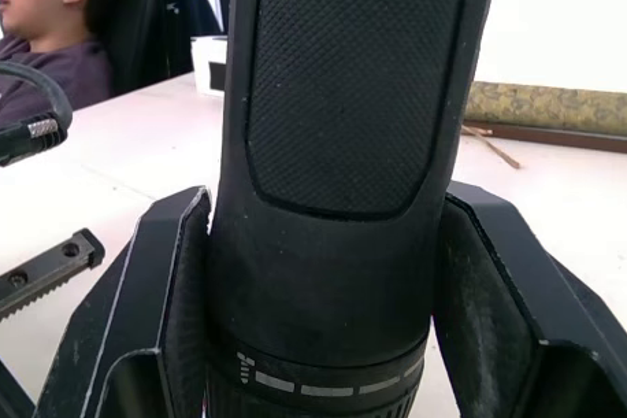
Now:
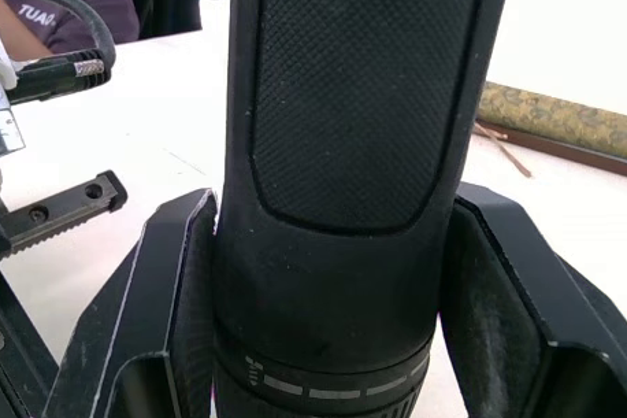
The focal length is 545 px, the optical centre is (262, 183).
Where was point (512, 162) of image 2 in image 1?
[500, 156]
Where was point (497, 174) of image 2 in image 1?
[487, 172]
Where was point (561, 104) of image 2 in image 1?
[540, 91]
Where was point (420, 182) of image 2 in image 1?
moved
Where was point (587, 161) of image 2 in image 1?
[576, 143]
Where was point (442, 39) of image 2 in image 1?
moved
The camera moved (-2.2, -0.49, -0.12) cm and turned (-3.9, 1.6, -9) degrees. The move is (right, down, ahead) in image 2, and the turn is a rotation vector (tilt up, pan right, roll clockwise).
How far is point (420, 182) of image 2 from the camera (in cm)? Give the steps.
Match in image 1: it moved, so can't triangulate
Estimated depth ≈ 7.2 cm
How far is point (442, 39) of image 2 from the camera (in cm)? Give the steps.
Match in image 1: it moved, so can't triangulate
Estimated depth ≈ 6.5 cm
